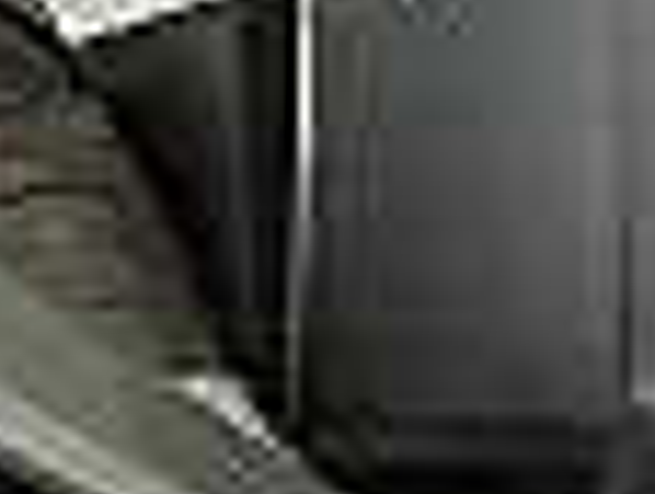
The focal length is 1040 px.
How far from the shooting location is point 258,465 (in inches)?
10.93

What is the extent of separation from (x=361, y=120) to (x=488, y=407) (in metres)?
0.15

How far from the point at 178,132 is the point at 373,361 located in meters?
0.15

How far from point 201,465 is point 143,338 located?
6.60 inches

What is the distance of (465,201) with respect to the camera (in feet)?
1.51

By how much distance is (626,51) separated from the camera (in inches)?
14.47

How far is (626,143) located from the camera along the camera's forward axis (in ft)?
1.20

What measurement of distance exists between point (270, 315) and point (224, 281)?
2.8 cm

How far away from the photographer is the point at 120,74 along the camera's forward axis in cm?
54.9

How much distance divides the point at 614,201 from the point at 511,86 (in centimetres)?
7.6

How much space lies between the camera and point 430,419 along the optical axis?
465mm

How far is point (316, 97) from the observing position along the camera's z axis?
521 millimetres

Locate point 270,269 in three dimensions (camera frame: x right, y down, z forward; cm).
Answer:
(-2.7, 1.2, 50.7)

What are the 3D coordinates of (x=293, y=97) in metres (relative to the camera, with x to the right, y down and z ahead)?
(-0.016, -0.073, 0.520)

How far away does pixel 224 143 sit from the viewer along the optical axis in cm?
50.7

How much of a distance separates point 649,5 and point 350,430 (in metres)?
0.24

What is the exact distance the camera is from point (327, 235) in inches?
20.02

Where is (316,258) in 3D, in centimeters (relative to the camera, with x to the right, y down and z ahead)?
(-0.5, 0.6, 51.3)
